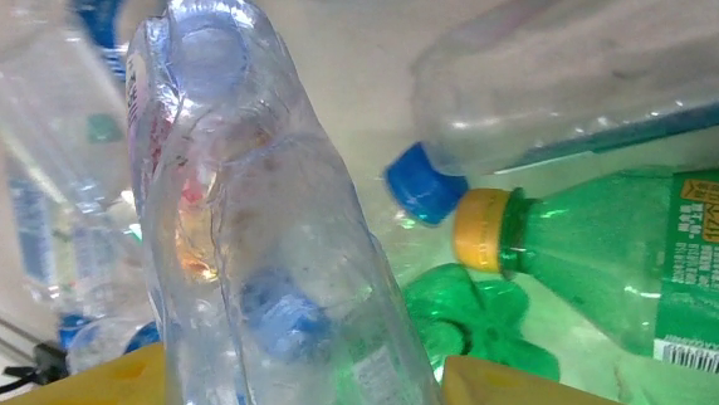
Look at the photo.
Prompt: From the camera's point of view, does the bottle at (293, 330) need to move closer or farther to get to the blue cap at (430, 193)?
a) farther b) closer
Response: a)

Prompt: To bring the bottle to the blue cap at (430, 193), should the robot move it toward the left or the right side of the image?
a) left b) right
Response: b)

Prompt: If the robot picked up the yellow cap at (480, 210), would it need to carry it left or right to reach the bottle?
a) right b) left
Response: b)

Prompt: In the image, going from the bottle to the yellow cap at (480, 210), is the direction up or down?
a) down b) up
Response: b)

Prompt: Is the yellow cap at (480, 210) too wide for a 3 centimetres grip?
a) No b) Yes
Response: a)

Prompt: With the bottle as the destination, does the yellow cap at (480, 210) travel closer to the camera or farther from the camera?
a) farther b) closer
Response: b)

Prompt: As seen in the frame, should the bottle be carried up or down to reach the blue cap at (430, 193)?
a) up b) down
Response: a)

